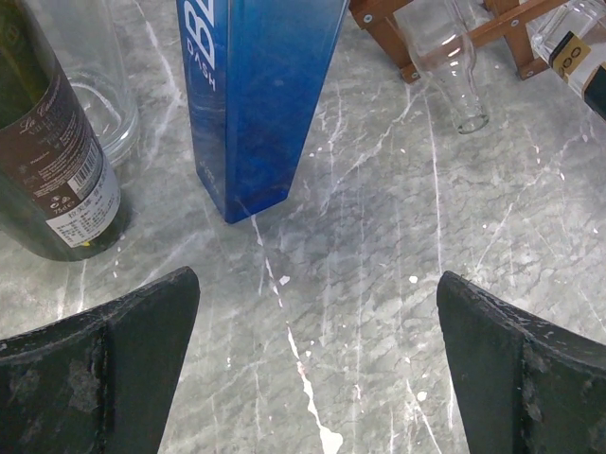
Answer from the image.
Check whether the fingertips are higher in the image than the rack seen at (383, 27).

no

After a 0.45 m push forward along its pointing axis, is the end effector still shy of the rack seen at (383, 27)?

no

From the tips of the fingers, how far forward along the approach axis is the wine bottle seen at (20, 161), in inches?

2 in

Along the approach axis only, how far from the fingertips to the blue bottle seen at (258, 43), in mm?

91 mm

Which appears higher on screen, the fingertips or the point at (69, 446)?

the fingertips

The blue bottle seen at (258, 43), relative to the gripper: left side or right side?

left

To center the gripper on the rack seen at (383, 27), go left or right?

right

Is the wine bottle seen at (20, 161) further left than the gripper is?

yes

